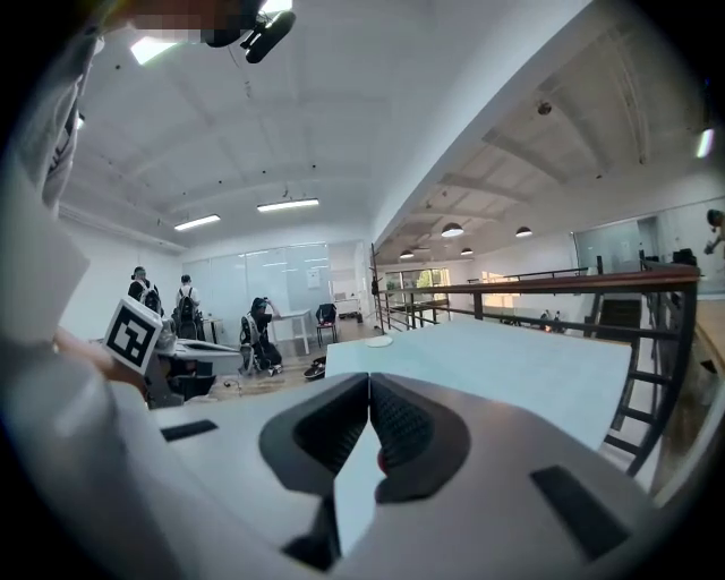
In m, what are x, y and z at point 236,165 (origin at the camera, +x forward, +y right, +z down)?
(2.440, -2.650, -2.412)

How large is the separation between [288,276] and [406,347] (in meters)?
3.891

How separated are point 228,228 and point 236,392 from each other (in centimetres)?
417.8

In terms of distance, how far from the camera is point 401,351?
73.9 centimetres

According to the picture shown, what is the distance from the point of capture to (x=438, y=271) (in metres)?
5.982

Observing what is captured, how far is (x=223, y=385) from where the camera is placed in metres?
1.653

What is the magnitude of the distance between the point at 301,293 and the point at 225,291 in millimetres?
2111

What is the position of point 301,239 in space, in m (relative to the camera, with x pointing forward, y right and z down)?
(4.034, -1.708, -1.207)

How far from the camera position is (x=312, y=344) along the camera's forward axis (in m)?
3.401

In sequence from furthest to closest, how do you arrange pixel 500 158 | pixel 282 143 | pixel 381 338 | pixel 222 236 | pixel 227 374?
pixel 222 236 > pixel 500 158 > pixel 282 143 > pixel 227 374 > pixel 381 338

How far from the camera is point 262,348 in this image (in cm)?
223.3

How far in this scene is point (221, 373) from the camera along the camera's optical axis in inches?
78.38

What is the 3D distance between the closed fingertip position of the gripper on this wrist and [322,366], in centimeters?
214.5

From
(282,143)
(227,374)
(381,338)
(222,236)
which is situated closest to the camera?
(381,338)

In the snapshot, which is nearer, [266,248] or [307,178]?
[307,178]

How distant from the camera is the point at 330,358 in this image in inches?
29.36

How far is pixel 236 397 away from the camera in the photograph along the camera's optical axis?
144.0 cm

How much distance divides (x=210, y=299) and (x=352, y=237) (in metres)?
4.204

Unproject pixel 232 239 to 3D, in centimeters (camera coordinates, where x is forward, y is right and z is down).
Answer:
(370.9, -361.0, -126.7)

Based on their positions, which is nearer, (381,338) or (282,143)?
(381,338)

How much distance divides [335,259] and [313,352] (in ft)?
8.839

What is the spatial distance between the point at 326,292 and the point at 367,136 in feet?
11.228

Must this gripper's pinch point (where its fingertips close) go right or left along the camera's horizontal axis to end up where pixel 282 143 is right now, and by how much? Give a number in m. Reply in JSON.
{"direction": "left", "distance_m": 1.536}

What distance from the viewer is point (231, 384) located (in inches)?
67.06

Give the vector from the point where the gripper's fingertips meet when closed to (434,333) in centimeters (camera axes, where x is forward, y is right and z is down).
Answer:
(82.0, 37.4, 21.0)

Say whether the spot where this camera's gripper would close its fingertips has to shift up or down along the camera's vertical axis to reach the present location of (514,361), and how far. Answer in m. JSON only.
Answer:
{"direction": "down", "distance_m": 0.197}
